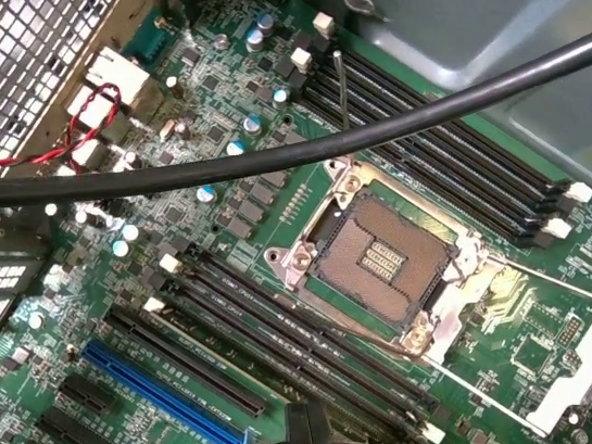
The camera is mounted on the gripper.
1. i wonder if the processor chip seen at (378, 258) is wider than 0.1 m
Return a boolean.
False
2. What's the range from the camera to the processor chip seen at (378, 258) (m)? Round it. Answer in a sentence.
In camera coordinates, the processor chip seen at (378, 258) has a depth of 0.22 m.
